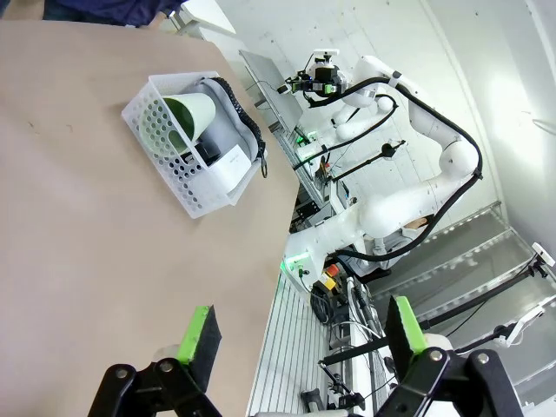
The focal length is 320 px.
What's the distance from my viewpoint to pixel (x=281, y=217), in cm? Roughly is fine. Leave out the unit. 80
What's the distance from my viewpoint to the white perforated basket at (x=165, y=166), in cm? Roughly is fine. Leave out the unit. 43
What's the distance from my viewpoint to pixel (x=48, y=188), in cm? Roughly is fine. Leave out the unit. 25
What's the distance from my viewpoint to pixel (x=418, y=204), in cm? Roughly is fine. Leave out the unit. 83
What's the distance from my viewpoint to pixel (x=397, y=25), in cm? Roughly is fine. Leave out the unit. 282
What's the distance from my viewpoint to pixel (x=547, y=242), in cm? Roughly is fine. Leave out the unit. 257
